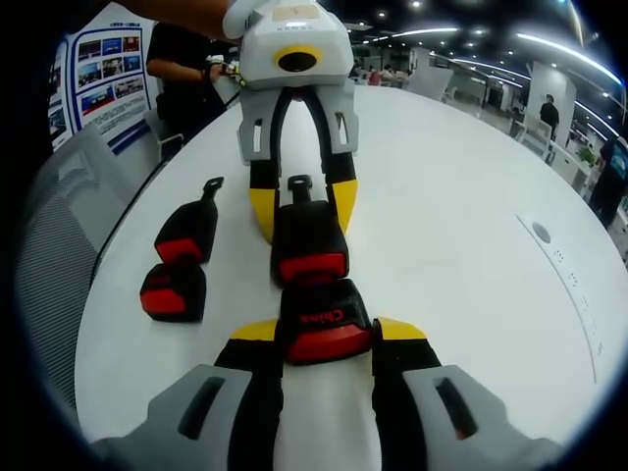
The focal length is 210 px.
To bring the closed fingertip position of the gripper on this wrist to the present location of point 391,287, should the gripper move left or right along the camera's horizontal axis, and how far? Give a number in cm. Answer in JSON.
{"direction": "right", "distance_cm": 4.7}

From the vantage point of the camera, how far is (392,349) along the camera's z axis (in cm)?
7.2

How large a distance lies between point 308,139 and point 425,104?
68.9cm

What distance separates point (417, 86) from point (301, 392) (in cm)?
166.7

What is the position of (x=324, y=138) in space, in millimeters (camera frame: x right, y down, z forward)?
(3, -72, 150)

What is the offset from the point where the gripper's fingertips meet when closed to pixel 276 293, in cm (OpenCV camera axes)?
(-3.5, -1.7, 1.5)

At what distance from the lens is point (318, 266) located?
0.13 meters

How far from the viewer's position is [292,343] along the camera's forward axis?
9.6 cm

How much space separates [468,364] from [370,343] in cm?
7.6

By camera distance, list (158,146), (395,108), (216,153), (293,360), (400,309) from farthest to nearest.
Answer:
1. (158,146)
2. (395,108)
3. (216,153)
4. (400,309)
5. (293,360)

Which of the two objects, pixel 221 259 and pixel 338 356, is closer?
pixel 338 356

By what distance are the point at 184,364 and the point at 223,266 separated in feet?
0.29

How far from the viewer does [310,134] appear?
0.39 m

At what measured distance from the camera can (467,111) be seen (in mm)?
3064

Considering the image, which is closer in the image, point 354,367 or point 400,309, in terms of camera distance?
point 354,367

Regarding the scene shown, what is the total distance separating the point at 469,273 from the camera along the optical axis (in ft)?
0.47

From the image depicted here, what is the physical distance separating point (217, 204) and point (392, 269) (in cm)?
20.1

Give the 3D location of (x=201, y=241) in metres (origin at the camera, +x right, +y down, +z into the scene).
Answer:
(-0.098, 0.009, 0.151)

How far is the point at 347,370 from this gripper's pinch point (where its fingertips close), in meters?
0.03

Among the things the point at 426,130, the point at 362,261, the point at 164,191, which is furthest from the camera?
the point at 426,130

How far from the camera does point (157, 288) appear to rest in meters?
0.11

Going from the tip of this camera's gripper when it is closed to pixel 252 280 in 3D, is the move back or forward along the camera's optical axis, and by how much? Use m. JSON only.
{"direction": "forward", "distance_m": 0.023}

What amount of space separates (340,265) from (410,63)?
5.87 m

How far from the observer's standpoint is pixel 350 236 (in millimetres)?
178

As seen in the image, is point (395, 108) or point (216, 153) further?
point (395, 108)

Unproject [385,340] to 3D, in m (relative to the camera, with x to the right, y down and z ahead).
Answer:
(0.029, 0.049, 0.079)

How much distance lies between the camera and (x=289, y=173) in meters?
0.27
